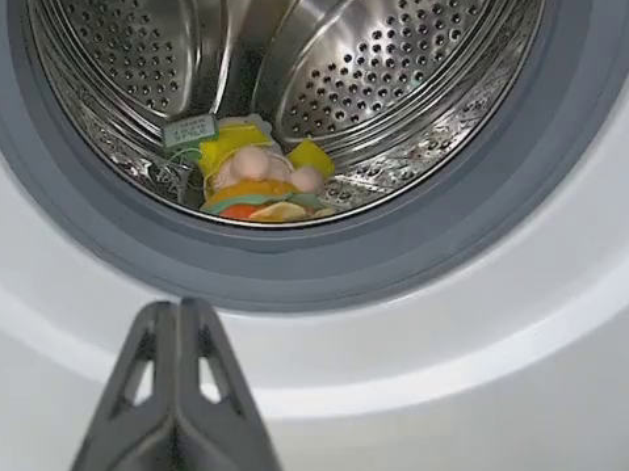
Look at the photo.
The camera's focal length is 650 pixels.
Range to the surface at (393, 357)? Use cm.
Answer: Its depth is about 44.6 cm.
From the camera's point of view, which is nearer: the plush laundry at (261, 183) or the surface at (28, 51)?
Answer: Going with the surface at (28, 51).
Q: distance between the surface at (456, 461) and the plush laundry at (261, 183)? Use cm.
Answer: Straight line: 26.3 cm.
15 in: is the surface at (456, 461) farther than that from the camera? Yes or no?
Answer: Yes.
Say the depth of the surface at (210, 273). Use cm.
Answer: It's 40.7 cm away.
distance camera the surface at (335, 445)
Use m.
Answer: Roughly 0.466 m.
